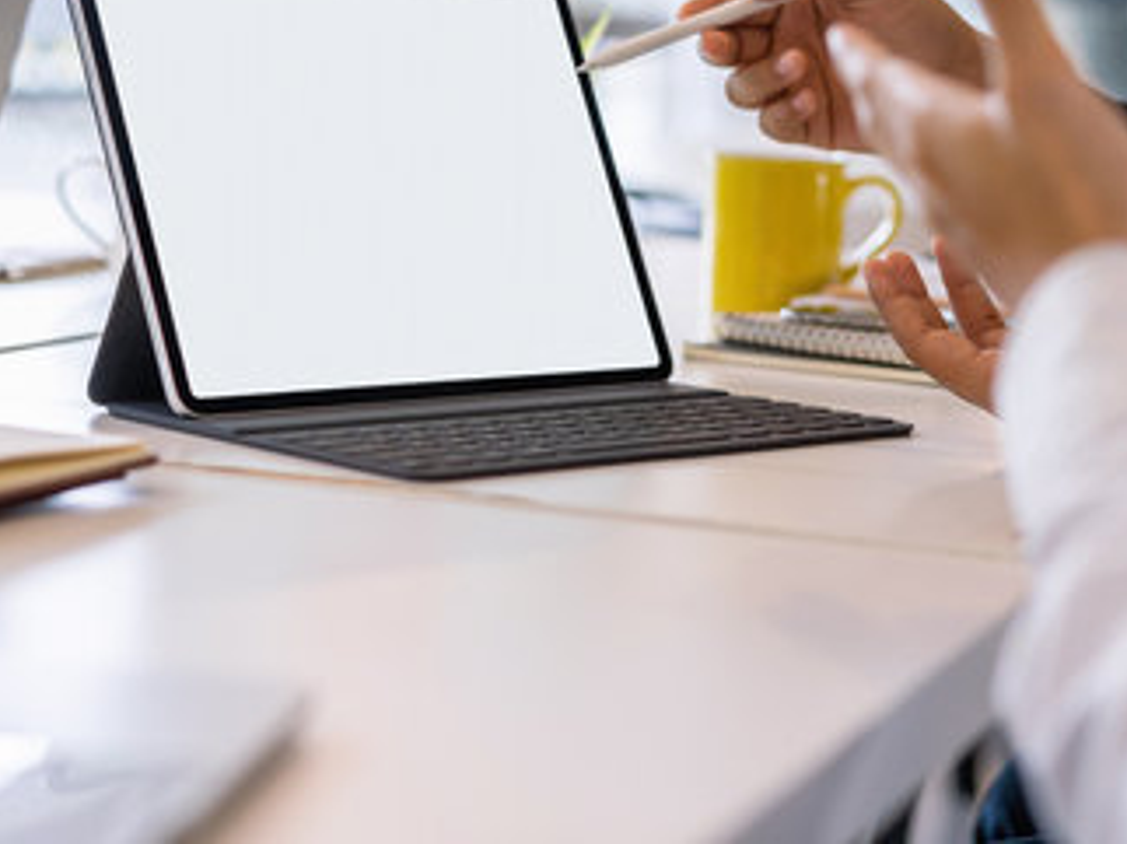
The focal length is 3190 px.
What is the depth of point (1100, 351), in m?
0.95
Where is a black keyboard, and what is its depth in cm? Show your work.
Position in the image: (575, 436)
Opposite edges: (253, 443), (897, 422)
Apparent size = √((897 - 253)² + (443 - 422)²) = 644 px
Real size ≈ 25.9 cm
Depth = focal length × real size / apparent size = 3190 × 25.9 / 644 = 128.3 cm
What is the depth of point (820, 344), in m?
1.53
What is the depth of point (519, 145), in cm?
144.8
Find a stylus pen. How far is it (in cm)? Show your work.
Position in the image: (677, 33)
Opposite edges: (579, 68), (789, 1)
Apparent size = √((789 - 579)² + (68 - 1)²) = 220 px
Real size ≈ 9.7 cm
Depth = focal length × real size / apparent size = 3190 × 9.7 / 220 = 140.6 cm
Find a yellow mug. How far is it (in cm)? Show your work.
Position in the image: (785, 229)
Opposite edges: (712, 253), (897, 194)
Apparent size = √((897 - 712)² + (253 - 194)²) = 194 px
Real size ≈ 9.8 cm
Depth = focal length × real size / apparent size = 3190 × 9.8 / 194 = 161.1 cm
